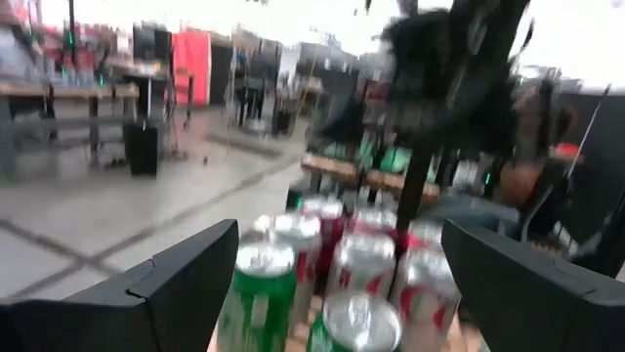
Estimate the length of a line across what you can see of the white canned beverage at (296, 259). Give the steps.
True size ≈ 12.3 cm
Opposite edges: (293, 214), (301, 322)
Size in the image = sqrt((301 - 293)^2 + (322 - 214)^2) = 108 px
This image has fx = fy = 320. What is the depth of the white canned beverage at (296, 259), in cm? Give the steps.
Depth = focal length * true size / size in the image = 320 * 12.3 / 108 = 36.4 cm
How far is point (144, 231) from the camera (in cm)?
240.0
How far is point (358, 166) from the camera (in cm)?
186.1
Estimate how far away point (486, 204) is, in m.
1.718
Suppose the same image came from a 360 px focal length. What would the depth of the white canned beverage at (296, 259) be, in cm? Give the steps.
Depth = focal length * true size / size in the image = 360 * 12.3 / 108 = 41.0 cm
